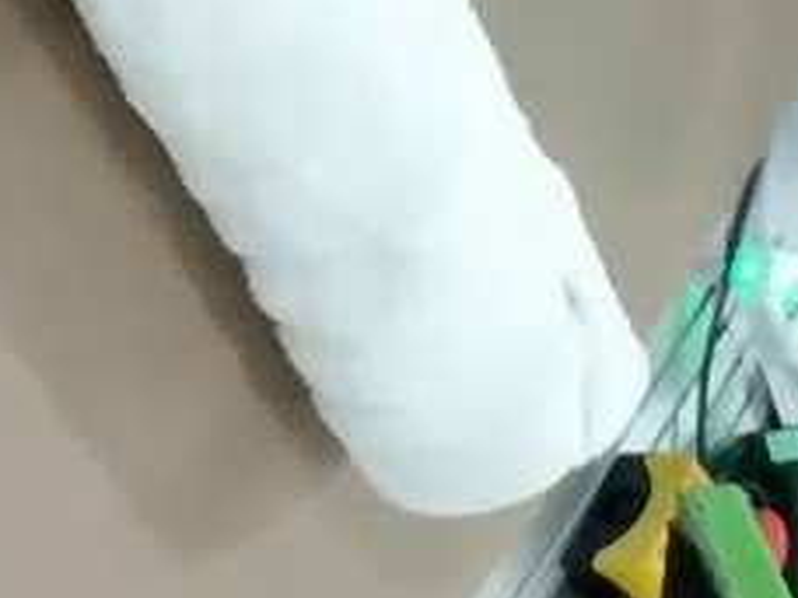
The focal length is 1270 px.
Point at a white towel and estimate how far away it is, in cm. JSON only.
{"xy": [313, 180], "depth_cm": 27.0}
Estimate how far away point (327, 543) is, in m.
0.341
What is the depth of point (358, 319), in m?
0.286
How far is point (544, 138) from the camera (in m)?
0.422
